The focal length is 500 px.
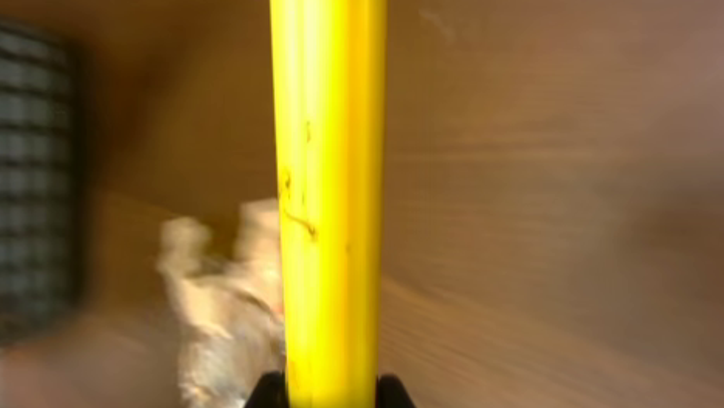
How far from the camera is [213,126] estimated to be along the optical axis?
0.460 metres

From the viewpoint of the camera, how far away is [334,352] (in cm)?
7.0

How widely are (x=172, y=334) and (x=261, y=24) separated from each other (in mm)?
327

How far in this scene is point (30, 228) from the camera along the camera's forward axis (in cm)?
50.7

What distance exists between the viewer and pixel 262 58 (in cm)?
42.0

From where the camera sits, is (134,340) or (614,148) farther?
(134,340)

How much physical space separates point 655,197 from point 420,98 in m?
0.151

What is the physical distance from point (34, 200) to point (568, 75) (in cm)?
51.4

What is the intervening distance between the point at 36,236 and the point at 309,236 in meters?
0.562

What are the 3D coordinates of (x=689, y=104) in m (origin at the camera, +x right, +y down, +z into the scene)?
(0.163, -0.049, 0.258)

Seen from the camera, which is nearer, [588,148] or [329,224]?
[329,224]

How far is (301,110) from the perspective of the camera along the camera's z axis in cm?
6.4

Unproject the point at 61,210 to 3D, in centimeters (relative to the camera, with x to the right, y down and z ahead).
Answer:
(-33.8, 0.7, 54.8)

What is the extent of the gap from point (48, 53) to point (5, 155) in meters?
0.119

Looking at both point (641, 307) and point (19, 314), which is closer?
point (641, 307)

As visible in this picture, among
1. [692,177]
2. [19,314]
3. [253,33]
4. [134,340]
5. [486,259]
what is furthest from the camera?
[134,340]

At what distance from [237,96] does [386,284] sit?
0.694 feet

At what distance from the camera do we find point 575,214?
0.291 m

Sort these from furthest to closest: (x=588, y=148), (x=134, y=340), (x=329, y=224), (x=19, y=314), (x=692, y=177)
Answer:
1. (x=134, y=340)
2. (x=19, y=314)
3. (x=588, y=148)
4. (x=692, y=177)
5. (x=329, y=224)

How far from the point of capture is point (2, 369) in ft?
2.670

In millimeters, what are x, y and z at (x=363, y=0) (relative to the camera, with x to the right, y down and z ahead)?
(0, -25, 62)

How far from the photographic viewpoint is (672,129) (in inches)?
10.32

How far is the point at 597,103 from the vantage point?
0.281 m
